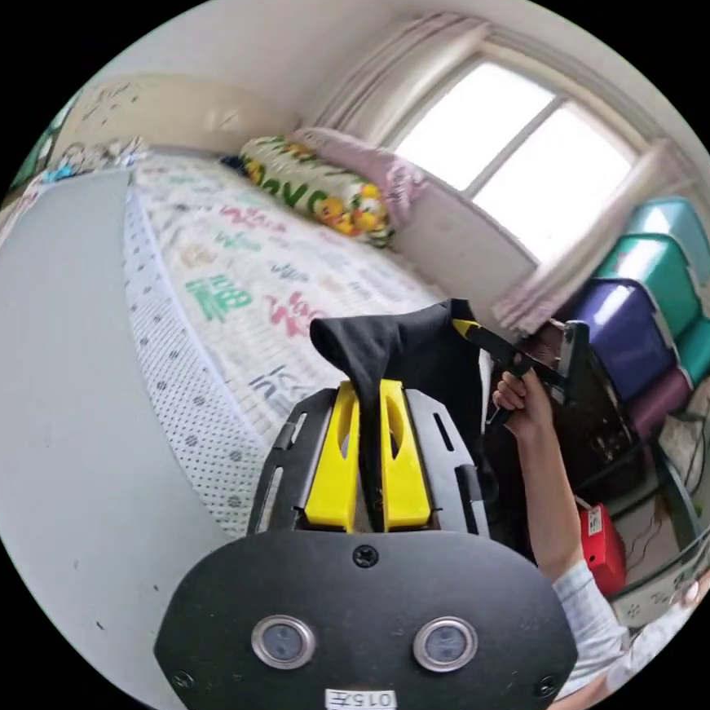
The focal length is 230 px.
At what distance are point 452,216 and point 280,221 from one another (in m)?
1.25

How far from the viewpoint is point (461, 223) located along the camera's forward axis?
141.7cm

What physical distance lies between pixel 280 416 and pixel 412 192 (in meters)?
1.68

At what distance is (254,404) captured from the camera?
0.28 m

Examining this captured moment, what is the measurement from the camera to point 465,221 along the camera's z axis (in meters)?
1.40

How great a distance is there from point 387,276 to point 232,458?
100.3 cm

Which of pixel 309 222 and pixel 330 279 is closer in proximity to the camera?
pixel 330 279

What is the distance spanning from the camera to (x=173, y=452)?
0.18 m

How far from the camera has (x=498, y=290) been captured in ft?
4.64

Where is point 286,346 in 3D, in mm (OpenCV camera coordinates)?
(-118, -17, 386)

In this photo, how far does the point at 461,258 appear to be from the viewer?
148.9 centimetres

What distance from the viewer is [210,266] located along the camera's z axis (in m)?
0.42

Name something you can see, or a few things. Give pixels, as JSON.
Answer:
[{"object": "shirt", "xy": [418, 346]}]

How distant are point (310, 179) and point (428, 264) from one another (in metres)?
1.01

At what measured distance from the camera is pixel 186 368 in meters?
0.25

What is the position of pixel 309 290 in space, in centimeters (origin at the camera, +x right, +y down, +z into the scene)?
(-11.5, -16.2, 55.8)

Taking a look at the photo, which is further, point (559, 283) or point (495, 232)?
point (495, 232)

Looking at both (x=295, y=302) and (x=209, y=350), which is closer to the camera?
(x=209, y=350)
